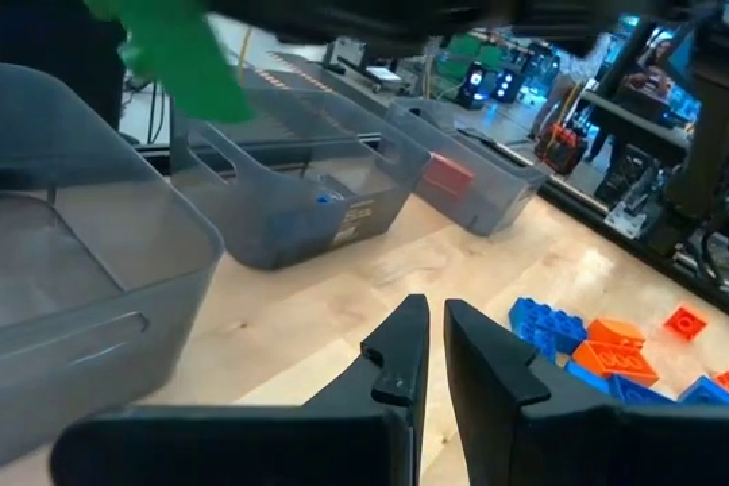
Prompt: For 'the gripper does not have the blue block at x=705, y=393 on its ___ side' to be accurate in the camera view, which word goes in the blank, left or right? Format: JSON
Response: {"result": "left"}

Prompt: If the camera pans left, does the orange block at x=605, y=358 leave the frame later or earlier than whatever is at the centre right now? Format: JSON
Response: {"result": "earlier"}

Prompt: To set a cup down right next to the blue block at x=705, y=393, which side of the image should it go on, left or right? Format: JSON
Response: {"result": "right"}

